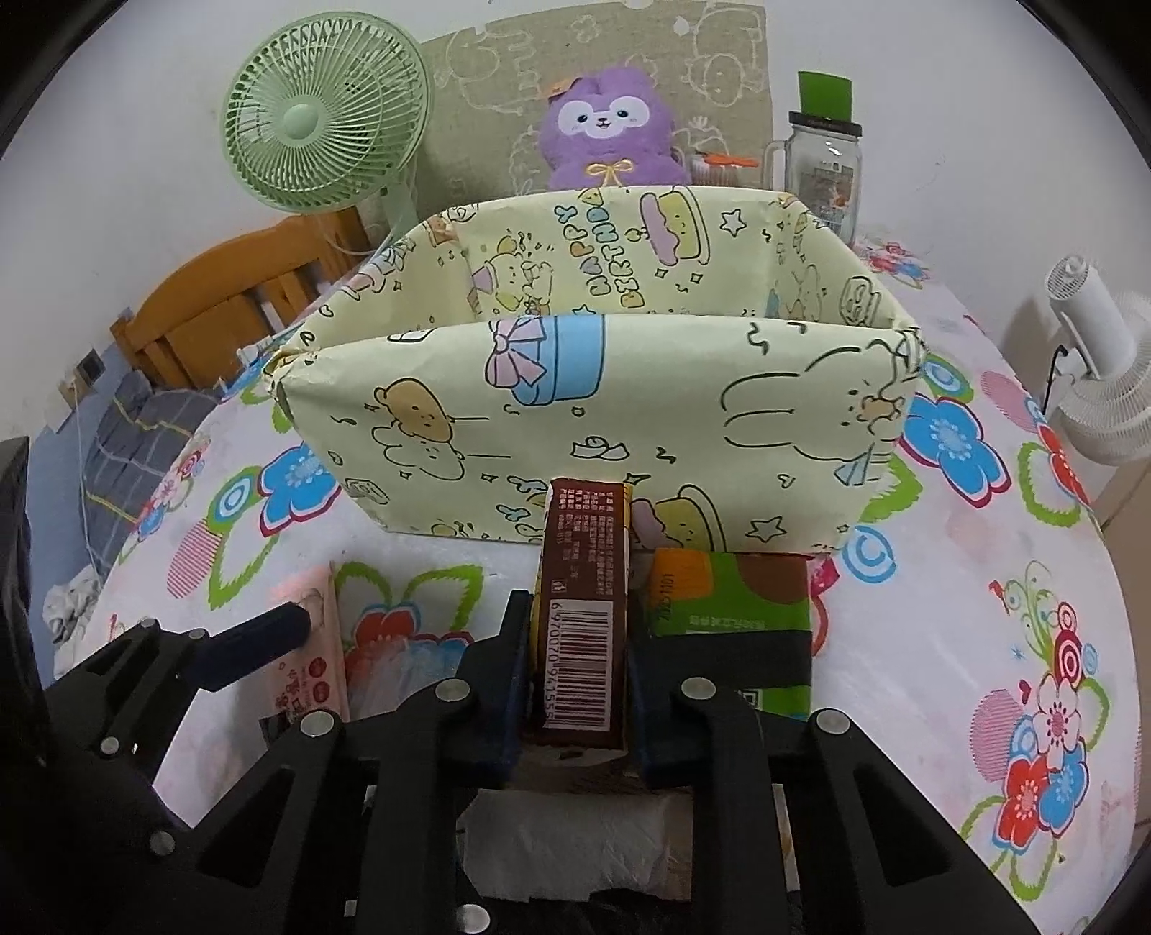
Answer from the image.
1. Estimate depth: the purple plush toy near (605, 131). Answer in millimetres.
313 mm
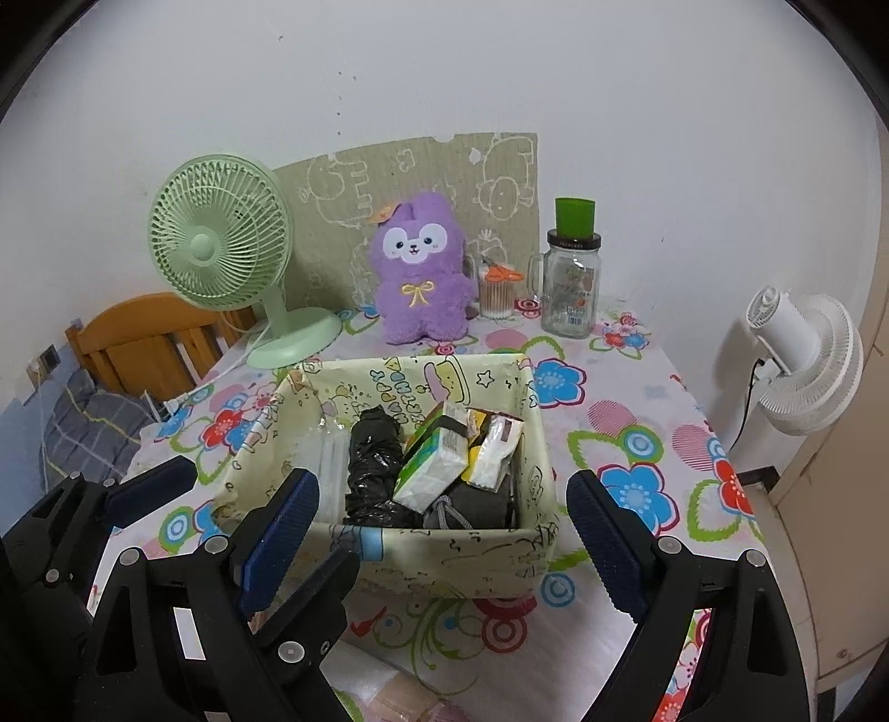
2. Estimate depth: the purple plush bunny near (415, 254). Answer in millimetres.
437 mm
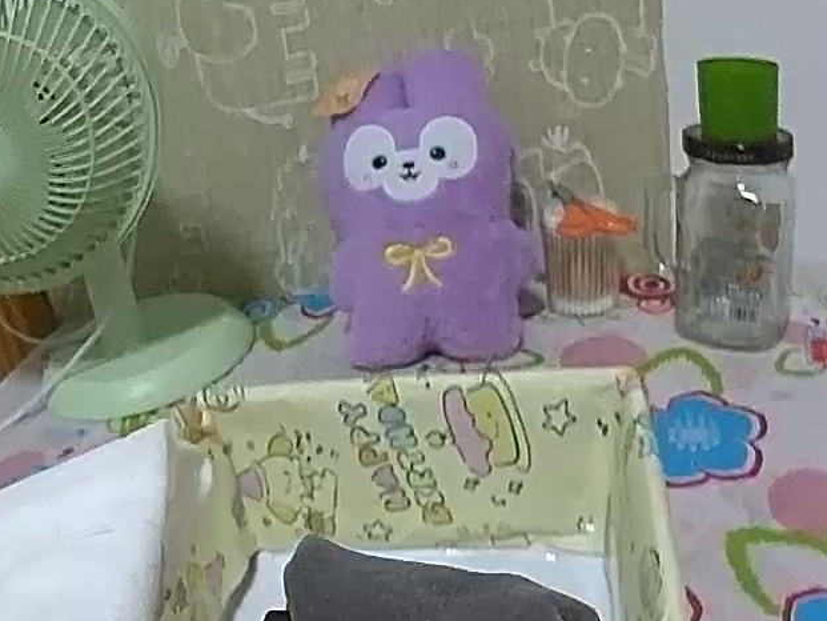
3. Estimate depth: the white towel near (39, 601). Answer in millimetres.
123 mm
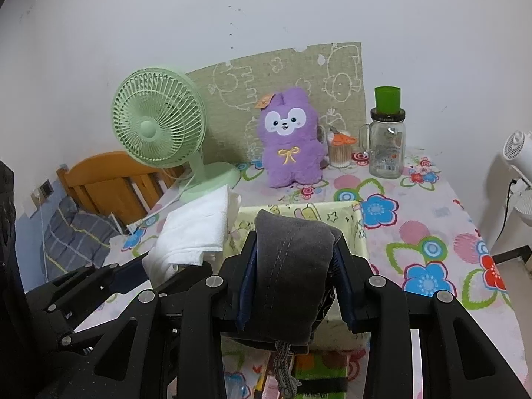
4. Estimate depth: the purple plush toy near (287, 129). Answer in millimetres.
467 mm
